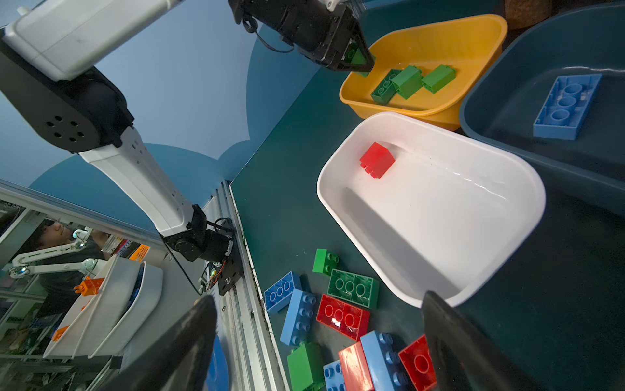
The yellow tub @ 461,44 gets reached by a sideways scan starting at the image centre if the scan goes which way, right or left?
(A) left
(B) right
B
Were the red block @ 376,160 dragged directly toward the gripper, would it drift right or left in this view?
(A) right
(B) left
B
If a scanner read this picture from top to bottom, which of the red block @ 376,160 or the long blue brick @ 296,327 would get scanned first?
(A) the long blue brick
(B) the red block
B
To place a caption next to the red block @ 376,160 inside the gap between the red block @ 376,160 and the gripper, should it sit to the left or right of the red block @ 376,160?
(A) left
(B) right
A
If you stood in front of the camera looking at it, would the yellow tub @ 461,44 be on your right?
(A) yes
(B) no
B
